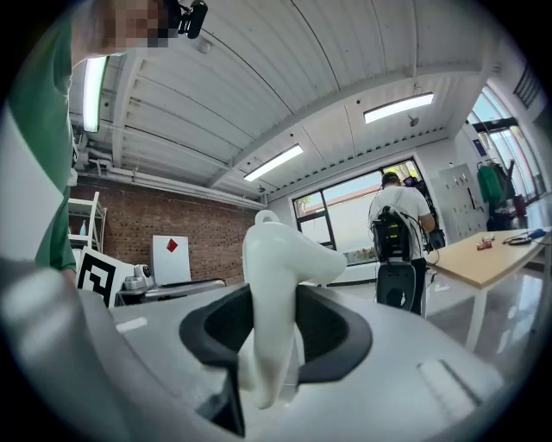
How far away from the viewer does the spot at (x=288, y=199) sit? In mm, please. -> About 3713 millimetres.
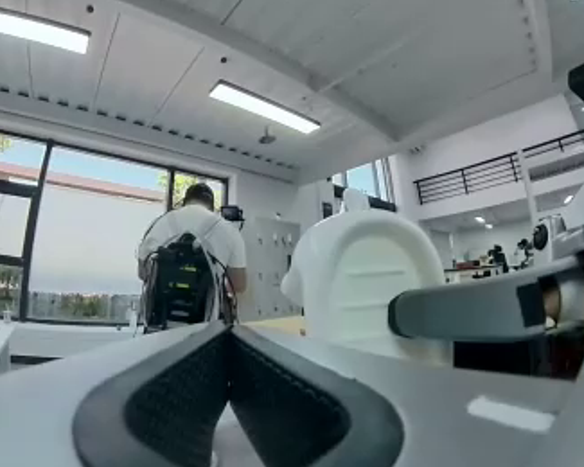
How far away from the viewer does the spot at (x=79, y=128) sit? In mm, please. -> About 2254 millimetres.
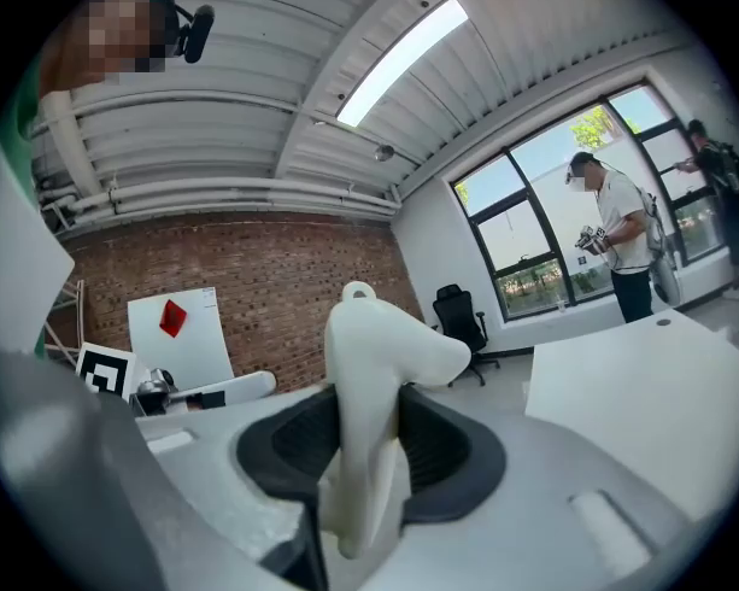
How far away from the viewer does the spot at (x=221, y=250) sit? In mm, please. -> About 1361 millimetres.
